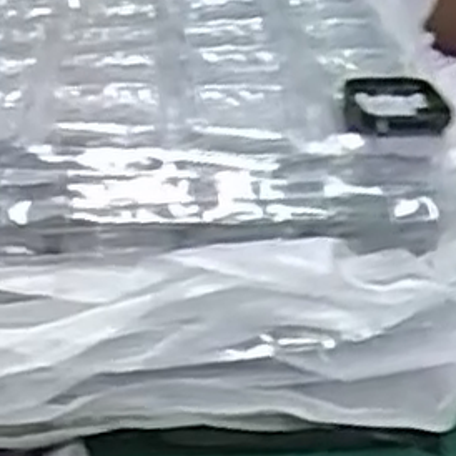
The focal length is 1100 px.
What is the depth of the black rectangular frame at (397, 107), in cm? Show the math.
Endpoints: (342, 110), (451, 110)
True span ≈ 4.4 cm
Span in pixels = 451 - 342 = 109 px
Depth = focal length · true span / span in pixels = 1100 · 4.4 / 109 = 44.4 cm
